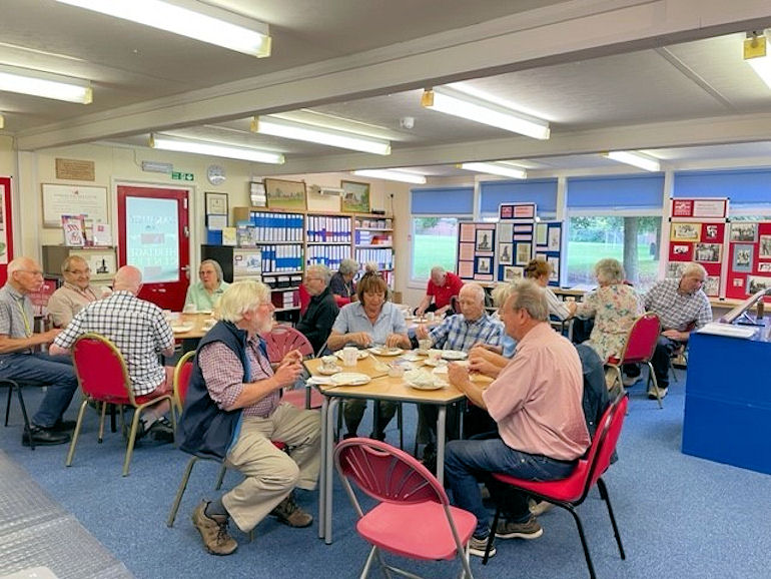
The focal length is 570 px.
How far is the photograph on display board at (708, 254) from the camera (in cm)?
701.6
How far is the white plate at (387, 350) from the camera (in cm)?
363.7
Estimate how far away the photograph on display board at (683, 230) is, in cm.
717.2
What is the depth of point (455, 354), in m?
3.49
